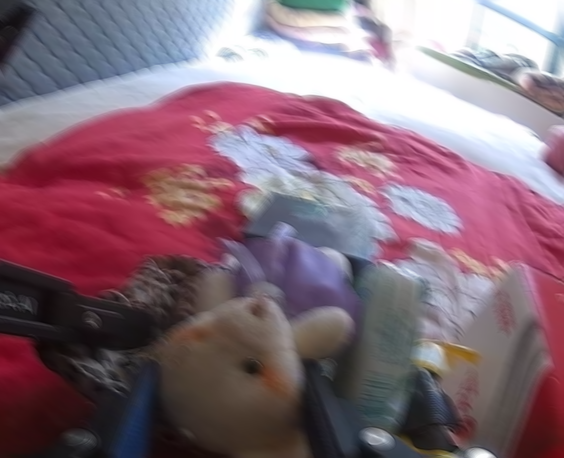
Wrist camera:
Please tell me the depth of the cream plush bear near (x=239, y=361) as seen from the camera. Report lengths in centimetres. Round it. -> Estimated at 10 centimetres.
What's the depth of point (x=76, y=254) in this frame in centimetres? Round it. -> Somewhere near 24 centimetres.
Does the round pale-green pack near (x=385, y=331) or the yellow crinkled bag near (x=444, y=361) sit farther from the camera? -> That would be the yellow crinkled bag.
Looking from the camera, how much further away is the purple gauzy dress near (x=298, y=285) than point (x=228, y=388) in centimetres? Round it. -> Approximately 4 centimetres.
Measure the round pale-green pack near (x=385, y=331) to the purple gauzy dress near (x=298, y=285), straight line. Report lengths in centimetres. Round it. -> That's roughly 4 centimetres.
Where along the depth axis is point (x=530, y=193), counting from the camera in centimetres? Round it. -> About 59 centimetres.
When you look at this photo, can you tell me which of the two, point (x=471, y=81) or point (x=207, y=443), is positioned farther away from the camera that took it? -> Point (x=471, y=81) is the more distant one.
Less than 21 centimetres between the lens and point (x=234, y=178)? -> Nope
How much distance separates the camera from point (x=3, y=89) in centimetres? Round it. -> I'd say 48 centimetres.
